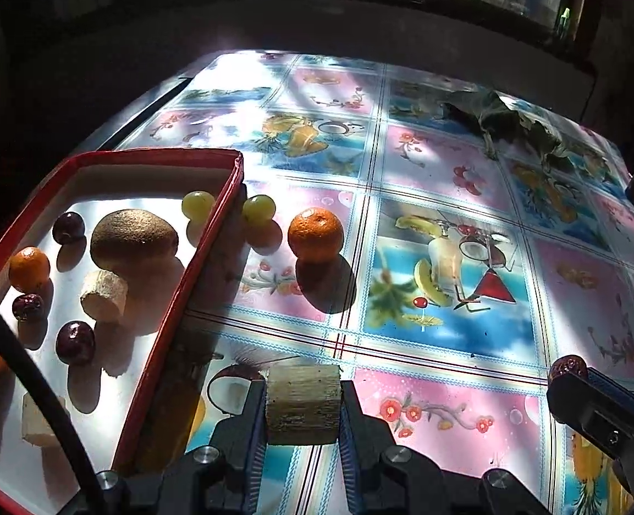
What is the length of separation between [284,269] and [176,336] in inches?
3.24

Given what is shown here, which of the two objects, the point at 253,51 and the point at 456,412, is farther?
the point at 253,51

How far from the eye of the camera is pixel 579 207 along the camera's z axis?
312 millimetres

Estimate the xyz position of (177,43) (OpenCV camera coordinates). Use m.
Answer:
(-0.524, -0.866, 1.058)

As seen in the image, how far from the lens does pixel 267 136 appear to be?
1.141 feet

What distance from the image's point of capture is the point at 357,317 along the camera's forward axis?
0.665ft

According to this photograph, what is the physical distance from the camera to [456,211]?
274 millimetres

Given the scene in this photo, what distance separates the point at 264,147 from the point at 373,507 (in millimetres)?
325

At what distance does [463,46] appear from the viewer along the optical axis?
1.00m

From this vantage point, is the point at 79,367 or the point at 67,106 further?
the point at 67,106

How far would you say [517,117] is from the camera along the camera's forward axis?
39.3 cm

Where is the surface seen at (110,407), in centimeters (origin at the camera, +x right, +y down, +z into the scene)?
(-11.6, 8.1, 15.1)

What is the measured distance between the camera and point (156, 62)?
1.08m

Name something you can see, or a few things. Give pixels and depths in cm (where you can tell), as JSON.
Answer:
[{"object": "pale cylindrical fruit chunk", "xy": [303, 404], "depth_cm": 9.9}, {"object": "kiwi", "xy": [134, 244], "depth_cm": 19.0}, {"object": "orange", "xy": [315, 234], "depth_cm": 20.9}, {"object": "green grape", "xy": [258, 209], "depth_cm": 23.9}, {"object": "red tray", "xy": [196, 266], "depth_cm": 19.5}, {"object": "black cable", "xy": [31, 387]}]

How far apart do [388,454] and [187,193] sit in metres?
0.26

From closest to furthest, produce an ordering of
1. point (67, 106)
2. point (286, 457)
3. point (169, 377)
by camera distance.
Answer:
point (286, 457) → point (169, 377) → point (67, 106)

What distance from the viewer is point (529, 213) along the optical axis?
28.7 centimetres

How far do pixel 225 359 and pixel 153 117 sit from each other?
0.37 meters
